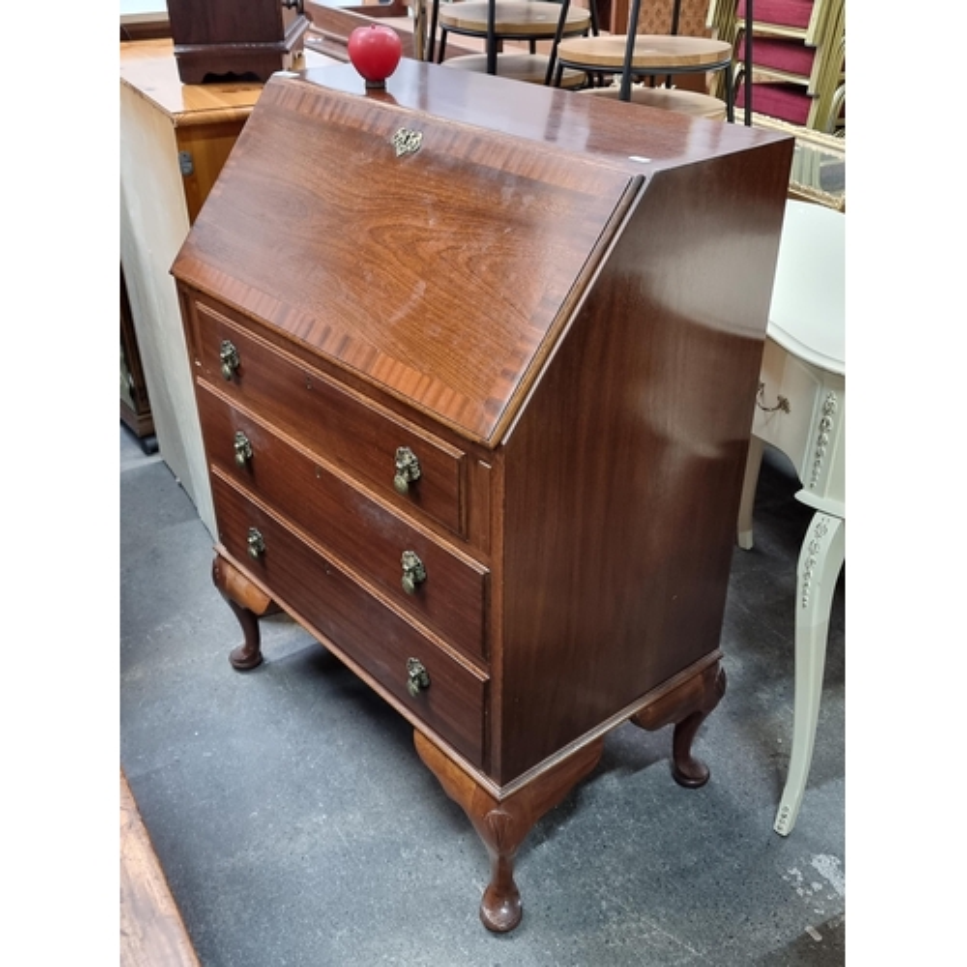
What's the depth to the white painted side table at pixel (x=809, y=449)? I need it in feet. 5.8 feet
